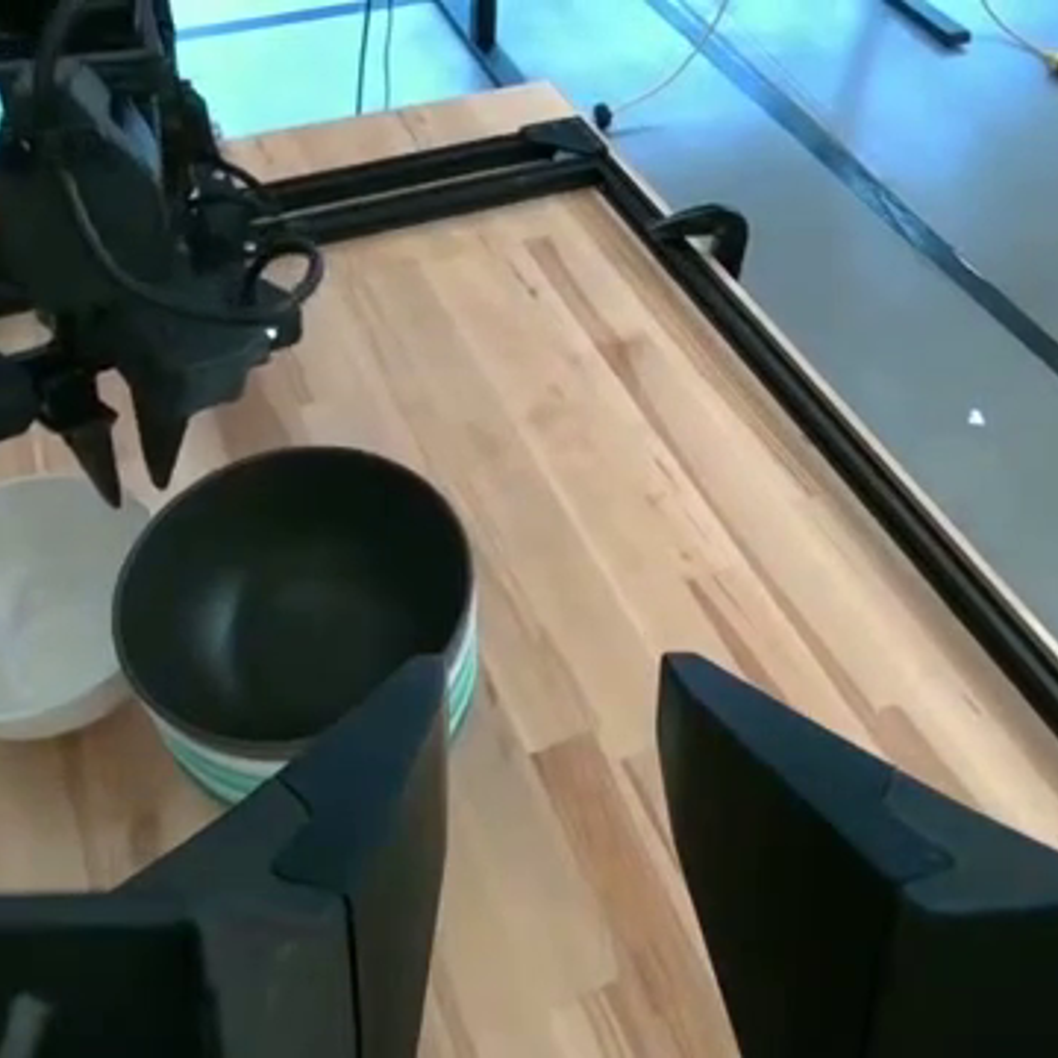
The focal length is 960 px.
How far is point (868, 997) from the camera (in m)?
0.062
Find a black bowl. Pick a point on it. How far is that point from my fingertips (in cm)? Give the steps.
Where the fingertips would meet: pixel (565, 695), depth ≈ 10.9 cm
Black bowl: pixel (295, 583), depth ≈ 46.5 cm
Ahead = object depth - fingertip depth = 46.5 - 10.9 = 35.6 cm
Right of the fingertips ≈ -9.7 cm
Down from the fingertips ≈ 0.6 cm
Distance = √(ahead² + right² + down²) = √(35.6² + (-9.7)² + 0.6²) = 36.9 cm
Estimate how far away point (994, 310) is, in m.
2.114
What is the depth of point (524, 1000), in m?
0.443
